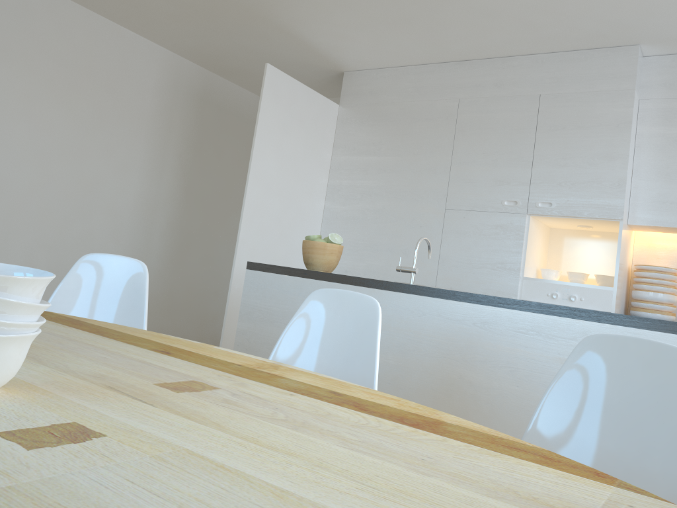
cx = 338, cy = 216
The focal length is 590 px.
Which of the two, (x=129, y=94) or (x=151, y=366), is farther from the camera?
(x=129, y=94)

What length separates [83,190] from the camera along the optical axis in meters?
4.59

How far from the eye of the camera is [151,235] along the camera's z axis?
16.9ft

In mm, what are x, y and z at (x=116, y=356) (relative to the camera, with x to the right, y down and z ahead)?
(-420, 265, 1109)

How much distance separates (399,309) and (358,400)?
142 centimetres

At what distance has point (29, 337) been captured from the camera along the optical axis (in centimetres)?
74

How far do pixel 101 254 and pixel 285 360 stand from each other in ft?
2.79

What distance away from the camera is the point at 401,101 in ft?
15.5

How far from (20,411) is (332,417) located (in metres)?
0.42

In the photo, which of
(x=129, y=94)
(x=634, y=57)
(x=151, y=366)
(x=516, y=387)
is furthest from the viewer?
(x=129, y=94)

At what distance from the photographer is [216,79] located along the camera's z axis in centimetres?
568

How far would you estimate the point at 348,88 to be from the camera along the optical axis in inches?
198

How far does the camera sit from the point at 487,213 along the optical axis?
164 inches

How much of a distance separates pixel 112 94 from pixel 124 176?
0.67 meters

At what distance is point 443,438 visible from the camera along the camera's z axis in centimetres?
85

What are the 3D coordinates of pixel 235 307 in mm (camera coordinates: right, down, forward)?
(-732, 642, 4137)

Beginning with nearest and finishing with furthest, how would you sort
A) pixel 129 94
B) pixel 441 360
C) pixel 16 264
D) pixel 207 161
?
pixel 441 360
pixel 16 264
pixel 129 94
pixel 207 161

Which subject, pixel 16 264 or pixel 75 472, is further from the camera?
pixel 16 264

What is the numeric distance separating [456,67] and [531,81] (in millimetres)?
607

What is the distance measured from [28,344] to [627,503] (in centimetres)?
75

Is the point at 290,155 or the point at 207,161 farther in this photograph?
the point at 207,161

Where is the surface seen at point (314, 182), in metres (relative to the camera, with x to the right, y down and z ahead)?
(-0.20, -0.28, 4.82)

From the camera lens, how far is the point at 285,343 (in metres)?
1.79
